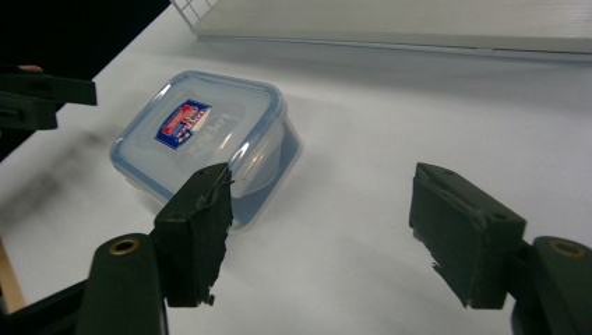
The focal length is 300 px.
Guess how far the red label located at column 182, row 122 is from the lens. [inches] Leave out the unit.
Answer:
7.9
Let me check the distance from the red label located at column 182, row 122 to the surface at column 577, row 36. [inches] Leave out the unit.
Answer:
9.2
What's the range from the camera to the surface at column 27, row 299 in inches? Leave out the unit.
Answer:
9.7
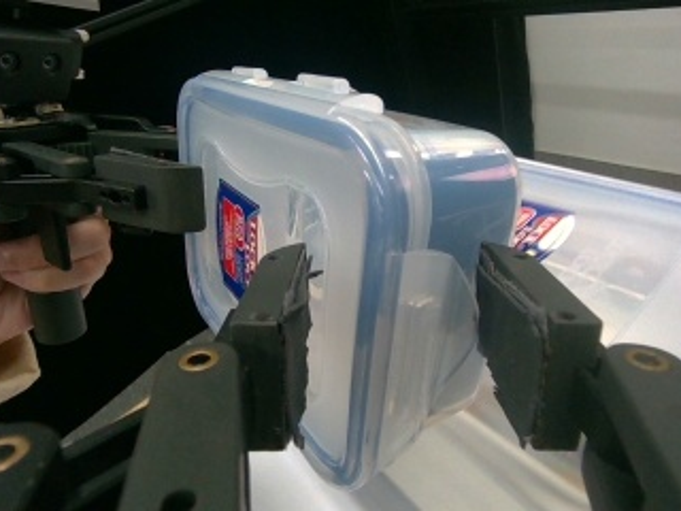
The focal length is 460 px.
Guess how far the surface at column 413, row 47 is from the lens. [inches] Leave out the unit.
Answer:
55.6
Let me check the distance from the larger container located at column 652, row 256 to the surface at column 494, row 101. [inches] Leave out the unit.
Answer:
50.0
What's the range from the camera to the larger container located at column 652, row 256 in inches? Leave out the unit.
Answer:
7.1
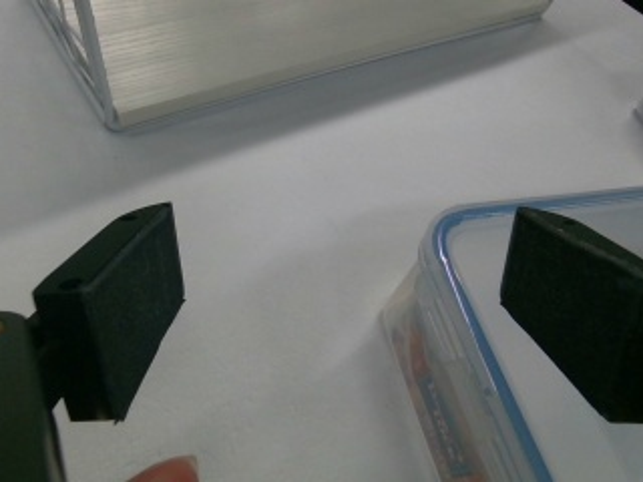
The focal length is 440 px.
Guess how far the surface at column 390, row 380 is from the lens. [inches] Leave out the unit.
Answer:
7.4
Let me check the distance from the surface at column 113, row 155 to the basket located at column 290, row 51. [inches] Leave out the unit.
Answer:
5.1
What's the range from the camera to the basket located at column 290, row 51 in inches? Leave out the unit.
Answer:
10.9
